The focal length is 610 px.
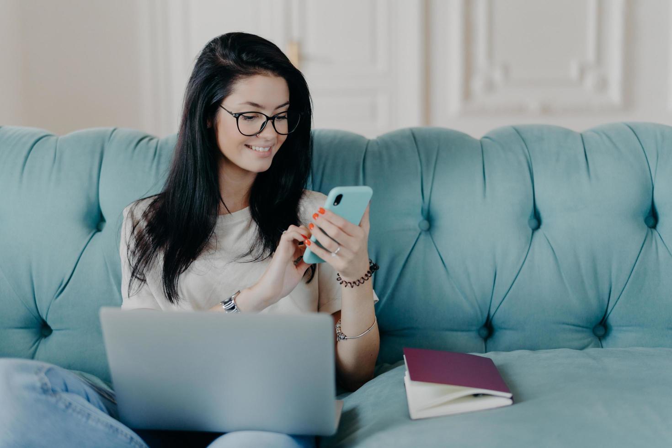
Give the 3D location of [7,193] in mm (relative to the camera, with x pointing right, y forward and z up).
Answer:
(-704, 1309, 66)

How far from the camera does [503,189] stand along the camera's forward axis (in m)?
1.28

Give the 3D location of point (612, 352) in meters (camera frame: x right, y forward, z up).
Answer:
(0.53, 1.17, -0.25)

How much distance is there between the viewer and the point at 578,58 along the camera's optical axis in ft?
9.70

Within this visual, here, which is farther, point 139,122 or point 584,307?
point 139,122

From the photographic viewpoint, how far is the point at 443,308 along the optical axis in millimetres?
1265

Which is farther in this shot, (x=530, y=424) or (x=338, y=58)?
(x=338, y=58)

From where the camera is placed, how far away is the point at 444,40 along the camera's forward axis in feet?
9.73

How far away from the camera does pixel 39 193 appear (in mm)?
1303

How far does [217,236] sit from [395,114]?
1.99 meters

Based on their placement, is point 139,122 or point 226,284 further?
point 139,122

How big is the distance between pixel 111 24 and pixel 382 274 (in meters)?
2.16

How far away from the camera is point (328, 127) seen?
304 cm

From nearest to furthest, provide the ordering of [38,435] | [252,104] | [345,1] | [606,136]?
1. [38,435]
2. [252,104]
3. [606,136]
4. [345,1]

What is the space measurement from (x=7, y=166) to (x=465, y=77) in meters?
2.21

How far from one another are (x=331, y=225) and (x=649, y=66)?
2635 millimetres

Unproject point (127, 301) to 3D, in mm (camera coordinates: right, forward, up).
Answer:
(-389, 1140, -144)

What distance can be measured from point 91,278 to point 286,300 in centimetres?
43

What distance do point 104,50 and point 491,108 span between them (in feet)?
6.06

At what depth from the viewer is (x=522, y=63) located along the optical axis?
117 inches

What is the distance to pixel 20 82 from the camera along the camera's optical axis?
255cm

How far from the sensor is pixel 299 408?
84cm

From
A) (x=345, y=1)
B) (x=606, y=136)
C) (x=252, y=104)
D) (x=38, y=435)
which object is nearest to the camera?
(x=38, y=435)
